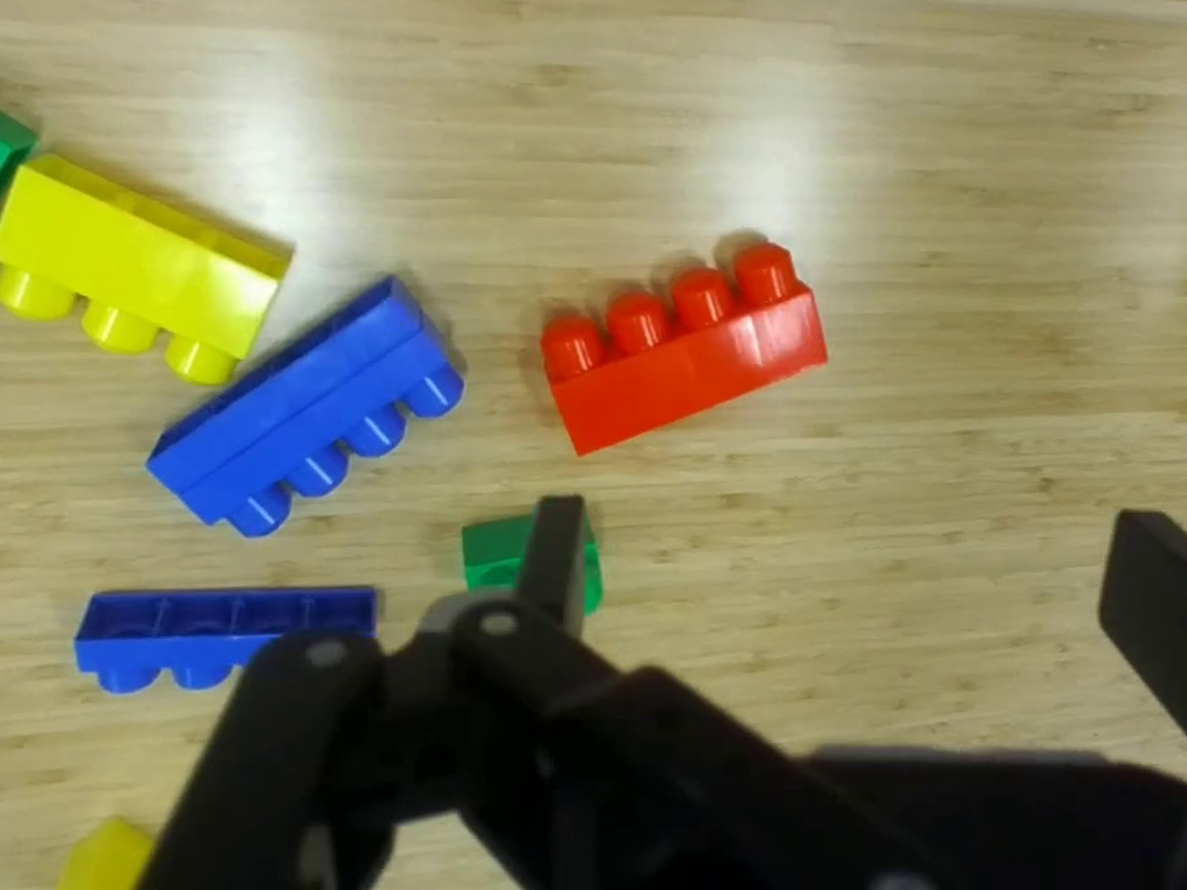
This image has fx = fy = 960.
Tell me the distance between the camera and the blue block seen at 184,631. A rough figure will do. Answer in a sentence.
The blue block seen at 184,631 sits 17 inches from the camera.
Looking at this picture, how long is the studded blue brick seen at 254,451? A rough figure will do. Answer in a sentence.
End to end, the studded blue brick seen at 254,451 spans about 5 inches.
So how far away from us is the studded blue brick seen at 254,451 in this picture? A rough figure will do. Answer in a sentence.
The camera sees the studded blue brick seen at 254,451 at a depth of 16 inches.
